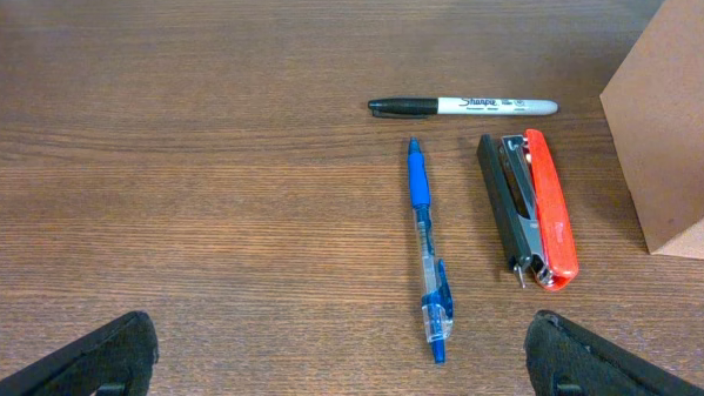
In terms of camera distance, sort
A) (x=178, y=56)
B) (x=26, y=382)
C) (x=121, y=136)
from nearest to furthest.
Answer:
(x=26, y=382)
(x=121, y=136)
(x=178, y=56)

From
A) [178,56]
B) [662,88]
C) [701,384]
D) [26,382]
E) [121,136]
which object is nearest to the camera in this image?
[26,382]

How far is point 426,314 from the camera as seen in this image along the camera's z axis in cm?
19.9

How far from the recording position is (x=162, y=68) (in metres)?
0.33

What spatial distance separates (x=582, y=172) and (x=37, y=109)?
41.7 centimetres

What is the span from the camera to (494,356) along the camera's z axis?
0.633 ft

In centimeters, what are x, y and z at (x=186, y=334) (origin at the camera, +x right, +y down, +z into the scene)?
(-8.9, 7.3, 20.2)

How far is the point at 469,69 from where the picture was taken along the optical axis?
31.4cm

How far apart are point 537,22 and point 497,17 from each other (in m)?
0.04

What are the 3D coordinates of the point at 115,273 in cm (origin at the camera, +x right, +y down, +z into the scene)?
(-14.0, 4.5, 22.3)

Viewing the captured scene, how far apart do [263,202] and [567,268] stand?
178mm

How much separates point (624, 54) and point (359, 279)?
297mm

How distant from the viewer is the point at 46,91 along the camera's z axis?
316mm

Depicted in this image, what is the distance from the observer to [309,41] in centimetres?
34.2

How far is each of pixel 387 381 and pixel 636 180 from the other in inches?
7.70

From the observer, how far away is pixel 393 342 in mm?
198

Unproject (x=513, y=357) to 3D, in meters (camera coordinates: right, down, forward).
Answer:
(0.081, 0.080, 0.192)

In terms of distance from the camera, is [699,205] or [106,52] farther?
[106,52]

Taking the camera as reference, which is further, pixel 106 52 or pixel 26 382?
pixel 106 52

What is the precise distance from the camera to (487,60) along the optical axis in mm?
320

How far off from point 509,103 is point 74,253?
1.006 feet

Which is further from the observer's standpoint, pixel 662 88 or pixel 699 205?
pixel 662 88

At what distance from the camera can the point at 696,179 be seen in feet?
0.63
